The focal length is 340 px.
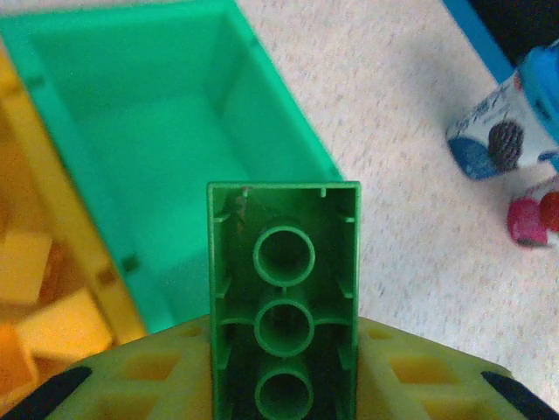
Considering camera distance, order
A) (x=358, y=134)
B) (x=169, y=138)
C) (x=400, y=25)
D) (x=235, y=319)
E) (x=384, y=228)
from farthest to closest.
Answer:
(x=400, y=25)
(x=358, y=134)
(x=384, y=228)
(x=169, y=138)
(x=235, y=319)

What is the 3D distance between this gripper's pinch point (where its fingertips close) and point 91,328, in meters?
0.115

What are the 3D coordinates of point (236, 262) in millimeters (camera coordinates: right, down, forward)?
(-11, 14, 87)

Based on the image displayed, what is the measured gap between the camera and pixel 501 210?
351mm

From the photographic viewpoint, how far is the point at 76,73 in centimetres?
18.0

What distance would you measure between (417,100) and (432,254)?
0.541 ft

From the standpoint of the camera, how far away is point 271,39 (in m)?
0.306

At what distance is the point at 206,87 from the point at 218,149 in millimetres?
46

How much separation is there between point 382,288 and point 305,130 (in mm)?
148

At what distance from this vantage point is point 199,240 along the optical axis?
0.223 meters

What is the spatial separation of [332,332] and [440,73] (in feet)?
1.286

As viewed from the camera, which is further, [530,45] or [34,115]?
[530,45]

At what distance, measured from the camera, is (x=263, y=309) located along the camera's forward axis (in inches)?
3.00

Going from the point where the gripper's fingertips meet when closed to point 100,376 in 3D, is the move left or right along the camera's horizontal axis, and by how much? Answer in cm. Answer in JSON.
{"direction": "left", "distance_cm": 3.4}

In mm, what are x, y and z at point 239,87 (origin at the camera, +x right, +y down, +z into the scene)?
(-25, -78, 217)

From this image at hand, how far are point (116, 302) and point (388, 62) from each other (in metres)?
0.347

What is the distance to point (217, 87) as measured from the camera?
237 mm

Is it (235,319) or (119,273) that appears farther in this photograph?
(119,273)

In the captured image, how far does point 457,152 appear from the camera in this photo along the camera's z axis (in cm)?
34.2

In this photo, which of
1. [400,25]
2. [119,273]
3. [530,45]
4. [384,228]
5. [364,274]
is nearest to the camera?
[119,273]

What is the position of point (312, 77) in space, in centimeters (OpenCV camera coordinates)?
(3.0, -12.1, 31.1)

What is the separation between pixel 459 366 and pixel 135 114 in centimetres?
23.5

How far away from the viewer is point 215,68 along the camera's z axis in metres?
0.227

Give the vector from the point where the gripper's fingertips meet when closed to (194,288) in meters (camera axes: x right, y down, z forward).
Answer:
(-0.055, 0.015, 0.119)

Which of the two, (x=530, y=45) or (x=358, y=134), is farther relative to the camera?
(x=530, y=45)

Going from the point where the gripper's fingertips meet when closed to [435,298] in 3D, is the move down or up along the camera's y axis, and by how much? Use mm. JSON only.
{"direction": "down", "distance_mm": 41}

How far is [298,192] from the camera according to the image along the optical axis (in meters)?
0.084
